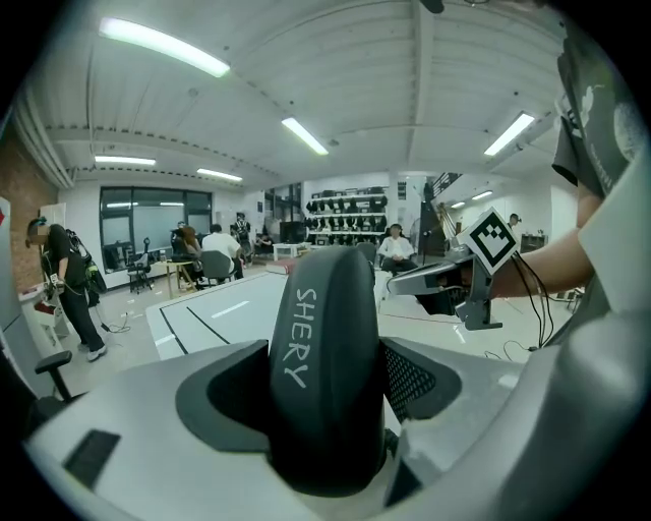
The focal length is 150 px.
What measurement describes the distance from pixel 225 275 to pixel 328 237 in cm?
247.2

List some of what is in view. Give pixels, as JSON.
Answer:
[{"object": "case", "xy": [326, 367]}]

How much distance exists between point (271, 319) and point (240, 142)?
3.61 m

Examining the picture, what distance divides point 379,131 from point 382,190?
1250 millimetres

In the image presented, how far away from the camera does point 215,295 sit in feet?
1.56

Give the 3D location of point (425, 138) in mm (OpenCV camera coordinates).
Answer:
(1882, -2308, 2124)

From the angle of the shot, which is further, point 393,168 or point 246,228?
point 246,228

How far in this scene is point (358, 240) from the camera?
11.296 feet

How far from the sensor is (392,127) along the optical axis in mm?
1880

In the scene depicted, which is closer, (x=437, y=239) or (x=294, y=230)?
(x=294, y=230)

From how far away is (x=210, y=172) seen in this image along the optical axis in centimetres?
275.5

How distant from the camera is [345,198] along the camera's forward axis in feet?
11.03

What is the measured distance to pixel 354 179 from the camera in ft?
13.84

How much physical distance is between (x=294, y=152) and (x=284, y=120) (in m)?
1.62

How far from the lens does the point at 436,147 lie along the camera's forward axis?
90.41 inches

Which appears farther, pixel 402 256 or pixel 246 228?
pixel 246 228

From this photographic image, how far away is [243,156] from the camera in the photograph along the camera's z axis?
296.6 cm

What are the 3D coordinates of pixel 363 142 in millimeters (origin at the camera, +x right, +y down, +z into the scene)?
(773, -2409, 2620)
